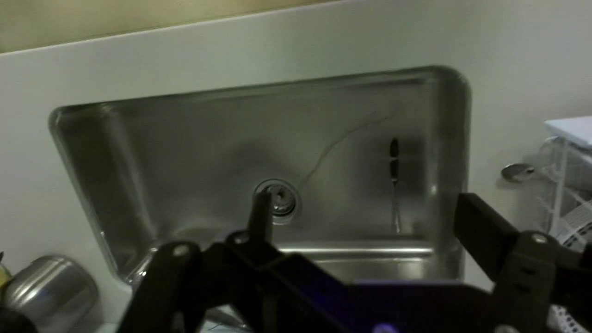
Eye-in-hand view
From the look of it, the sink at x=194, y=152 is 762 millimetres from the camera.
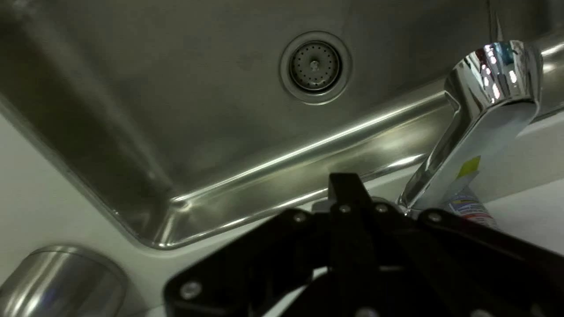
From the look of it, the drain at x=315, y=66 is 511 millimetres from the camera.
